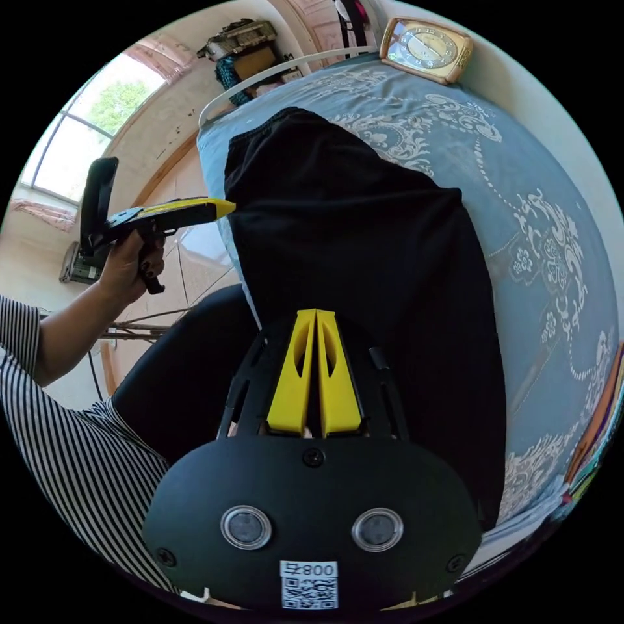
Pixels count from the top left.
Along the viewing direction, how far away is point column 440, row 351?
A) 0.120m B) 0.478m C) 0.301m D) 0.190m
D
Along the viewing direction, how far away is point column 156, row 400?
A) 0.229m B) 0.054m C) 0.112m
A
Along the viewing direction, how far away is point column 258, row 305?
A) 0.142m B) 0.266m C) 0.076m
B
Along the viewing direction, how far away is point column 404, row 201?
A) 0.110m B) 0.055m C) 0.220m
C
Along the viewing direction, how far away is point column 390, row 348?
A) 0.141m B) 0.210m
B
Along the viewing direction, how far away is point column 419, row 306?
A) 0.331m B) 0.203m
B
